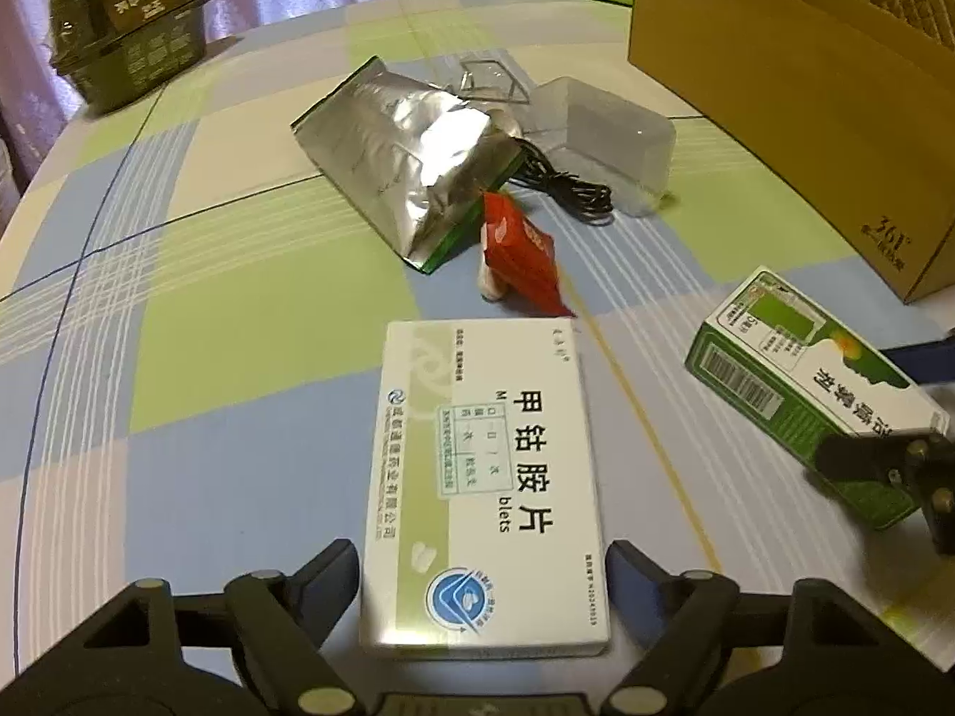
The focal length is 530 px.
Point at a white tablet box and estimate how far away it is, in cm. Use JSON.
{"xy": [487, 492], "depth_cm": 15.4}
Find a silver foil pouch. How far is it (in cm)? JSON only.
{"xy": [409, 156], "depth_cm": 24.2}
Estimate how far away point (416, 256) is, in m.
0.25
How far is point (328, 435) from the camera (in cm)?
20.6
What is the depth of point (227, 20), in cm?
101.7
